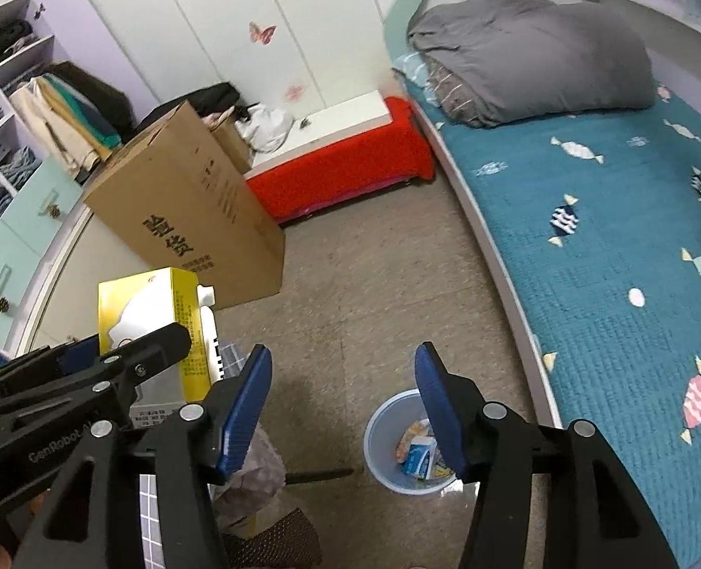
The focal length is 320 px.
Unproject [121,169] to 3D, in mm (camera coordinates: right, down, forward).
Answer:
(-720, -353, 772)

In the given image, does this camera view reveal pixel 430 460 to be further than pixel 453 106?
No

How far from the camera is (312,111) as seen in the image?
4.633 ft

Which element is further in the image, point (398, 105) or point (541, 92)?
point (398, 105)

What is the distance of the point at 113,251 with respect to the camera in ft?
3.283

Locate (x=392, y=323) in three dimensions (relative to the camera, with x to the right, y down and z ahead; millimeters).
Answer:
(146, 135, 1104)

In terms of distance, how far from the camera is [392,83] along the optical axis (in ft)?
4.323

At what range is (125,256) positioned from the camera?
1.060 metres

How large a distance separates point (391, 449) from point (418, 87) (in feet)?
4.298

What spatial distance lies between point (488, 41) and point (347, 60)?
72.5 centimetres

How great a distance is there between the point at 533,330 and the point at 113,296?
0.606 metres

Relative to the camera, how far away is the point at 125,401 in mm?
85

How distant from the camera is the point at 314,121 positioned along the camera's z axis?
1348 mm

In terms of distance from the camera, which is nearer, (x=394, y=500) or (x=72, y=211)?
(x=394, y=500)

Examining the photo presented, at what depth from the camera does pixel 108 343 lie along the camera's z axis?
135mm

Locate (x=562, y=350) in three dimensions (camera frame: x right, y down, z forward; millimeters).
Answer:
(368, 119, 464)

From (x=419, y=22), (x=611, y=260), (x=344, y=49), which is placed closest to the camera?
(x=611, y=260)

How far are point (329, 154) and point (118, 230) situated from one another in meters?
0.904

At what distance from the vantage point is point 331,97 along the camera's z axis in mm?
1362

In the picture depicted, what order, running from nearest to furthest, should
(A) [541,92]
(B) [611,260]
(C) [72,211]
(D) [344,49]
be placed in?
(B) [611,260] → (A) [541,92] → (C) [72,211] → (D) [344,49]

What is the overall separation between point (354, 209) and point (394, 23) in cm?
91.0

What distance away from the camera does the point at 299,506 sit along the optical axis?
0.833 meters

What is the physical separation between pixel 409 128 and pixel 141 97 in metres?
1.282
